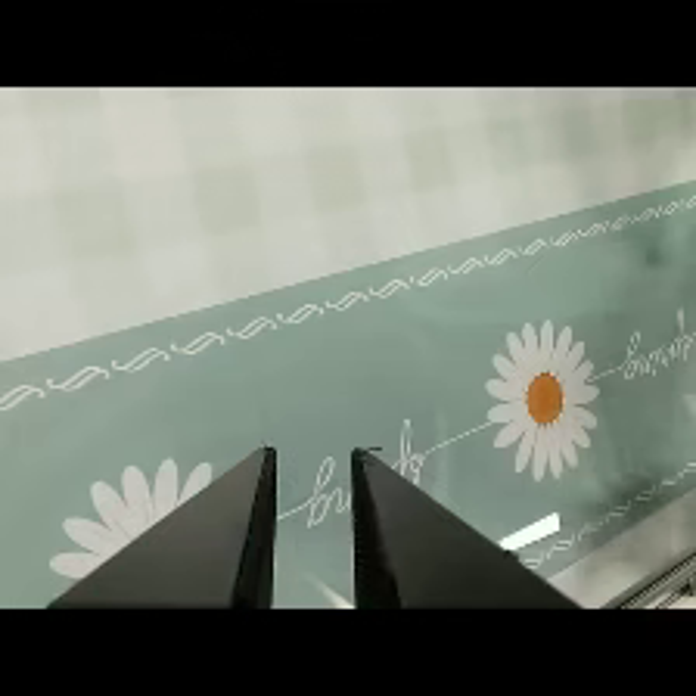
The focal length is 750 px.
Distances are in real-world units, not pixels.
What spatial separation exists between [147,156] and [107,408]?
13.8cm

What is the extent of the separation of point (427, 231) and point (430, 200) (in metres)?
0.022

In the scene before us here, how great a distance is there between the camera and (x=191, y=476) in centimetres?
41.7

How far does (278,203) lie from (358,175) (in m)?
0.063

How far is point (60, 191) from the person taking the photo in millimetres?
382

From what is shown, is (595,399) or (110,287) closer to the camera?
(110,287)

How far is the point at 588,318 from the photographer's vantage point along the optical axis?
588mm

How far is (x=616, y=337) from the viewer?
1.988 ft

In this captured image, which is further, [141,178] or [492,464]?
[492,464]

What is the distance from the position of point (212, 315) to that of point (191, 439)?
0.071m

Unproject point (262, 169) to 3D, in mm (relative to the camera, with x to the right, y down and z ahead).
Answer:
(-36, -113, 442)

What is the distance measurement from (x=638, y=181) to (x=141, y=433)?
0.458 m

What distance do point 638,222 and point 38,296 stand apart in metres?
0.478

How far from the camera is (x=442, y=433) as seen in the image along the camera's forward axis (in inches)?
20.06

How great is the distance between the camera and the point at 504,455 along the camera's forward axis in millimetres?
539

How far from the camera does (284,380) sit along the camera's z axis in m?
0.448

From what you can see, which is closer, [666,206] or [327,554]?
[327,554]

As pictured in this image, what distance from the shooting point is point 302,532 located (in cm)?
45.1

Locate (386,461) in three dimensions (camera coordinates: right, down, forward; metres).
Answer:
(0.041, 0.066, 0.486)

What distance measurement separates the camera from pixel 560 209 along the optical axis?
0.571m

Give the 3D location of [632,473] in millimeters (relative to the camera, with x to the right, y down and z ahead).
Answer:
(254, 94, 615)
